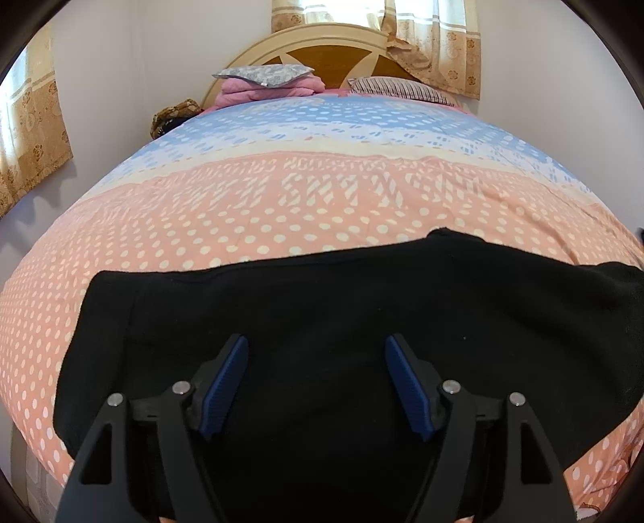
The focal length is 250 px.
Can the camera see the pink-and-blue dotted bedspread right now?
yes
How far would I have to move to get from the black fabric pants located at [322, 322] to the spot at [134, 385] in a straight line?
approximately 4.1 in
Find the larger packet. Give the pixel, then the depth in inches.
no larger packet in view
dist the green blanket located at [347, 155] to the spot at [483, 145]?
not visible
